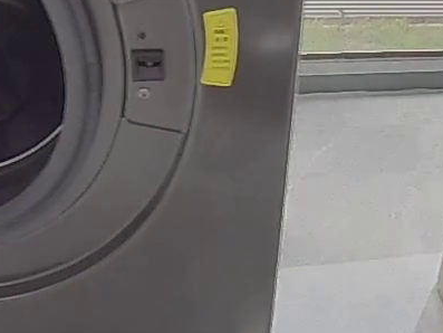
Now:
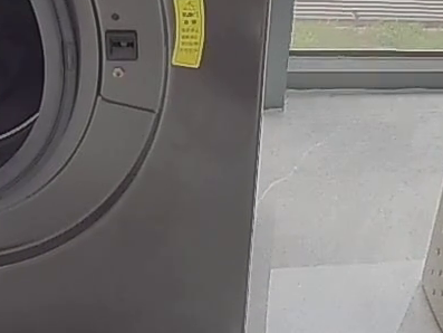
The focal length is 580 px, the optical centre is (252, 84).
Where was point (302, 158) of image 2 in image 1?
[309, 164]
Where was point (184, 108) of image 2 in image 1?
[212, 128]
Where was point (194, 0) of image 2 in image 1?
[227, 16]
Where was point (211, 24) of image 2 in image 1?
[244, 40]
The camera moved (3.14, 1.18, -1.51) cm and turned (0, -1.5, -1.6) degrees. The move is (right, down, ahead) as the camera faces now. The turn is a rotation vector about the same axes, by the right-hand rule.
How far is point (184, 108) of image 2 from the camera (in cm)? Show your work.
Same point in image 1: (212, 128)
Lens distortion: small
Without the rotation = (212, 128) rotated by (0, 1.5, 1.6) degrees = (226, 127)
Disparity in x = 226 − 184 = 42 px
Pixels from centre = 226 − 252 = -26 px
Depth = (focal length × move right − pixels from centre × move ahead) / disparity = (580 × 3.14 − (-26) × (-1.51)) / 42 = (1821.2 − 39.26) / 42 = 1781.94 / 42 = 42.4 cm
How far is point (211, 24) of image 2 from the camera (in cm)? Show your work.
Same point in image 1: (244, 40)
Lens distortion: small
Without the rotation = (244, 40) rotated by (0, 1.5, 1.6) degrees = (260, 40)
Disparity in x = 260 − 211 = 49 px
Pixels from centre = 260 − 252 = 8 px
Depth = (focal length × move right − pixels from centre × move ahead) / disparity = (580 × 3.14 − 8 × (-1.51)) / 49 = (1821.2 − (-12.08)) / 49 = 1833.28 / 49 = 37.4 cm
